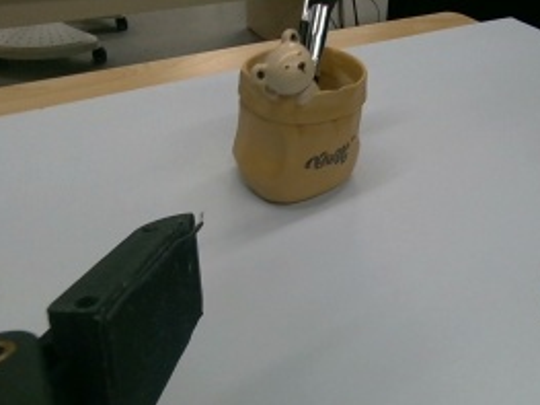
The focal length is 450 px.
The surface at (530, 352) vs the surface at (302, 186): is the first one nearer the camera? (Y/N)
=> Y
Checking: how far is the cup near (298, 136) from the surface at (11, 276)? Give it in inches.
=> around 6.7 inches
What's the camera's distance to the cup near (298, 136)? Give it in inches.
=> around 10.2 inches
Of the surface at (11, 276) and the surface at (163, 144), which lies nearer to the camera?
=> the surface at (11, 276)
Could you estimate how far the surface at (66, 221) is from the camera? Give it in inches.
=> around 11.2 inches
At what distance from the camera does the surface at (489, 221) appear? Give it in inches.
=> around 11.1 inches
